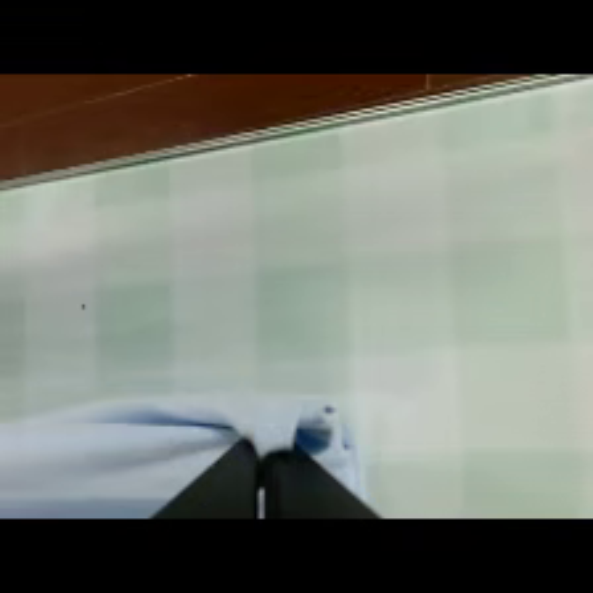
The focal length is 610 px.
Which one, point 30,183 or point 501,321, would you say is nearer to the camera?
point 501,321

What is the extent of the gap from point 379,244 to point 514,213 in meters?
0.05

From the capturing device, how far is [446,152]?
0.772 feet

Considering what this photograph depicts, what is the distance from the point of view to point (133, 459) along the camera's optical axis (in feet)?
0.88

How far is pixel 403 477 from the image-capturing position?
0.23 metres

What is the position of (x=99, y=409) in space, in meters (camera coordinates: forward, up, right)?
(0.277, -0.036, -0.072)

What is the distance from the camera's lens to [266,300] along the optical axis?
0.828ft

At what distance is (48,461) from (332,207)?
0.567 feet

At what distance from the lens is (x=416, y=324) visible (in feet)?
0.76

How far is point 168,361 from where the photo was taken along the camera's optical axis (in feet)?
0.87

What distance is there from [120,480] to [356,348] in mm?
120

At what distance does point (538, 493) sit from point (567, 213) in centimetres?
10.1

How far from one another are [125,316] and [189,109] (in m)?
0.10

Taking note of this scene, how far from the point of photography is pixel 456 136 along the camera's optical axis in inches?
9.24

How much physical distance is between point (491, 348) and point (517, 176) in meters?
0.07

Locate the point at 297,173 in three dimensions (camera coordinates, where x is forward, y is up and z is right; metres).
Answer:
(0.254, 0.066, 0.017)

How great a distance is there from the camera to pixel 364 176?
0.24 metres

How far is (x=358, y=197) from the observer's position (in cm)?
24.5

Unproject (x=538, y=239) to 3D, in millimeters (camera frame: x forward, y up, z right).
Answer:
(220, 33, 102)
